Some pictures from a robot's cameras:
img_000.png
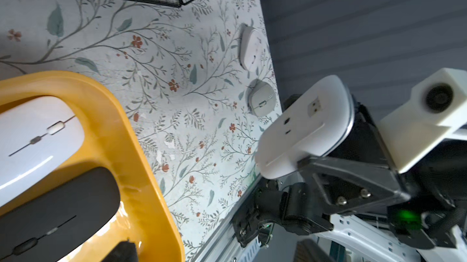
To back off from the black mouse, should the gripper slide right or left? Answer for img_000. right
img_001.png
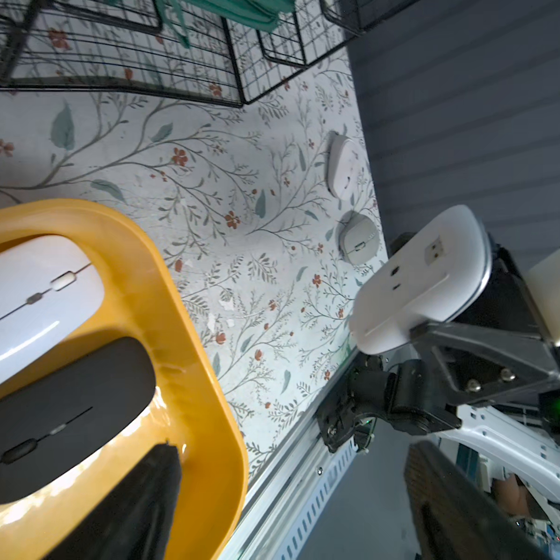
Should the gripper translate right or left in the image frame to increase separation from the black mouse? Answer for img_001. right
